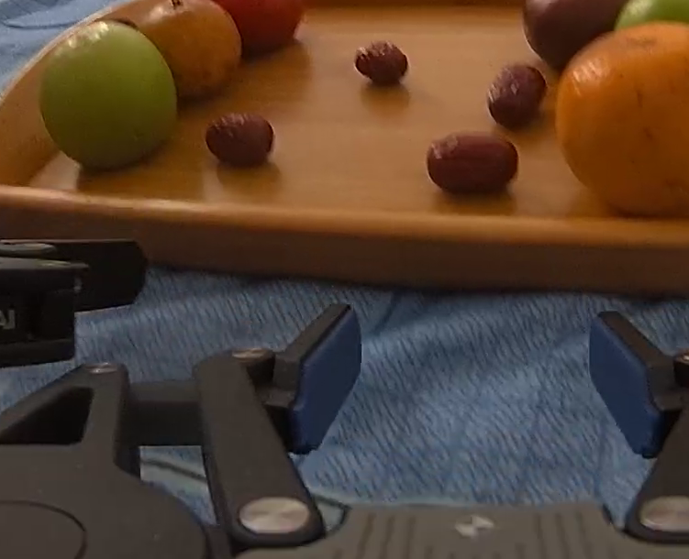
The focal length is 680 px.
| larger camera distance the point at (582, 428) or the point at (592, 161) | the point at (592, 161) |
| the point at (546, 31) camera distance | 29 centimeters |
| camera depth of the point at (594, 190) | 20 centimeters |
| the point at (539, 454) distance from viewpoint | 16 centimeters |
| camera range to the point at (647, 359) | 9 centimeters |
